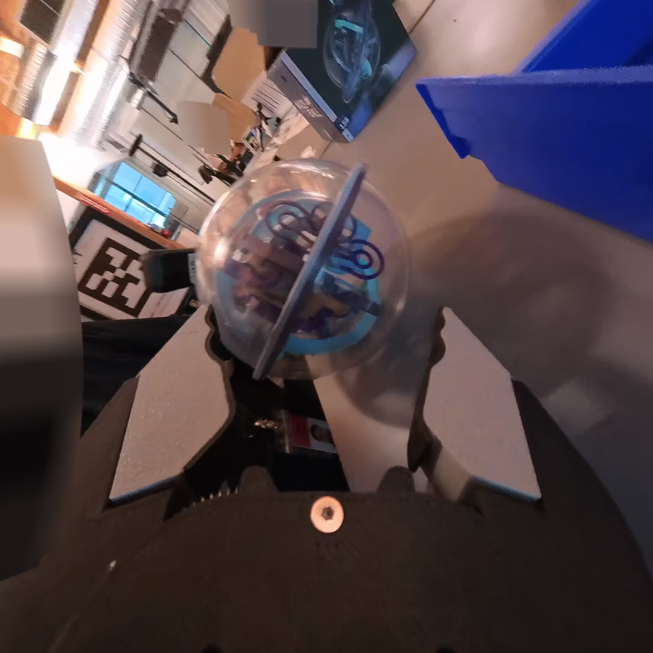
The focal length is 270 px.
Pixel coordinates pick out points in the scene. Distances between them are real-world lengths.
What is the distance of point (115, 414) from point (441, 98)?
22.4 cm

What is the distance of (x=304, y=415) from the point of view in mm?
443

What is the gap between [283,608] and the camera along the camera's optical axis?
4.0cm

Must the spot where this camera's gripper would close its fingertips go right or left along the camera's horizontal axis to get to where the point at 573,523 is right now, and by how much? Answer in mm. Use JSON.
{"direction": "right", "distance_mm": 48}

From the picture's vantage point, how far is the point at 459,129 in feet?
0.612

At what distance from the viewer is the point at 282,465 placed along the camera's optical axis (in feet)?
1.228

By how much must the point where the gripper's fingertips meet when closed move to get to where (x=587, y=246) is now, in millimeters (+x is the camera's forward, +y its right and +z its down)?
(3, 149, -32)

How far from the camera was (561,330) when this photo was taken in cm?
14.8

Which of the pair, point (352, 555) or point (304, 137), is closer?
point (352, 555)

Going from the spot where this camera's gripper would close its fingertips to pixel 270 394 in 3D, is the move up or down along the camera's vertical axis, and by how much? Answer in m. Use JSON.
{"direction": "down", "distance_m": 0.129}

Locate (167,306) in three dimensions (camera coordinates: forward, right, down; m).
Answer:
(0.738, -0.429, -0.053)

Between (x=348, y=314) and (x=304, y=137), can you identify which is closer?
(x=348, y=314)

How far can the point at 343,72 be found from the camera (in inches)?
17.63

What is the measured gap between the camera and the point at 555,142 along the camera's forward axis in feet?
0.399

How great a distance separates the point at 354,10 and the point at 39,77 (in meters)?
4.800

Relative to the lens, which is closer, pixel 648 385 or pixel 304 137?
pixel 648 385

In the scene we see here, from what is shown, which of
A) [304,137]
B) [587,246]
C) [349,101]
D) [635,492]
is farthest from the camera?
[304,137]

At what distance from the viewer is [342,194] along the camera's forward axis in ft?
0.411

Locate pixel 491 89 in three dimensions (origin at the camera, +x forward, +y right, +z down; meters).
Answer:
(0.121, 0.073, -0.104)

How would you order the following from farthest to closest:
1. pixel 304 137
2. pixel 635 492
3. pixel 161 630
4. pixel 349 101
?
pixel 304 137
pixel 349 101
pixel 635 492
pixel 161 630

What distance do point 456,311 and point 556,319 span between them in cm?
5.8

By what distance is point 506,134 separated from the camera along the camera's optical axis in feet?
0.480

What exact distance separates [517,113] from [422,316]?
0.130 metres

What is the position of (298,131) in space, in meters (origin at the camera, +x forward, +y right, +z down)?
(0.920, -0.095, -0.656)

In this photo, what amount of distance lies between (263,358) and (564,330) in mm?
160

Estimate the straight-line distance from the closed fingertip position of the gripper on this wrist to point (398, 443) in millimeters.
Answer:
111

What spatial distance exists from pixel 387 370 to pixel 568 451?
15.5cm
